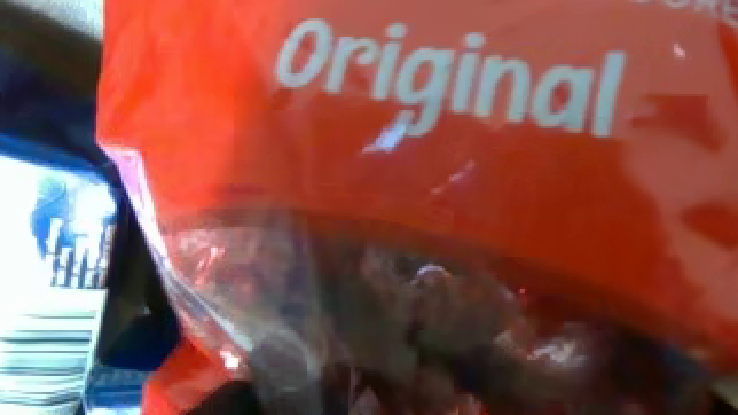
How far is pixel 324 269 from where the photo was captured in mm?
73

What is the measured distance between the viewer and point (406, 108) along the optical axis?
0.221 ft

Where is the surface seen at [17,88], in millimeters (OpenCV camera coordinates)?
(-49, -17, 109)

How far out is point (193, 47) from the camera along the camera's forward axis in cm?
7.4

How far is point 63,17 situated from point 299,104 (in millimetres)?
57

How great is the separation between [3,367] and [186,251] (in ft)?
0.185

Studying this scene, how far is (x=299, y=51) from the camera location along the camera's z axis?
0.228 ft

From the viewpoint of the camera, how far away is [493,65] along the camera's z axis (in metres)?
0.065

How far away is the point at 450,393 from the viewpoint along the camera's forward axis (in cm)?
7.1

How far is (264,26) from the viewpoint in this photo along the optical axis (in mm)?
71

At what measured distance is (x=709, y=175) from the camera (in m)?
0.062

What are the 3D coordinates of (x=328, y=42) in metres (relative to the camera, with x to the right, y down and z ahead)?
(-0.004, -0.015, 0.069)

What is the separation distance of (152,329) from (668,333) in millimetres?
89

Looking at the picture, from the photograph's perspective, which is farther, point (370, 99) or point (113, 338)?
point (113, 338)

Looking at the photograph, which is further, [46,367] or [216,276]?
[46,367]

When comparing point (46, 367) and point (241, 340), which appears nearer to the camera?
point (241, 340)

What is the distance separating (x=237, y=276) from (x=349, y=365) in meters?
0.014

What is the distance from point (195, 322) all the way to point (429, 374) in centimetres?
2.6

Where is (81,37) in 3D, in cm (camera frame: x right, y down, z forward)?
(-4.1, -2.5, 11.1)

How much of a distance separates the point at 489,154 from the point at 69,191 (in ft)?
0.204

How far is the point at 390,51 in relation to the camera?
6.7 centimetres
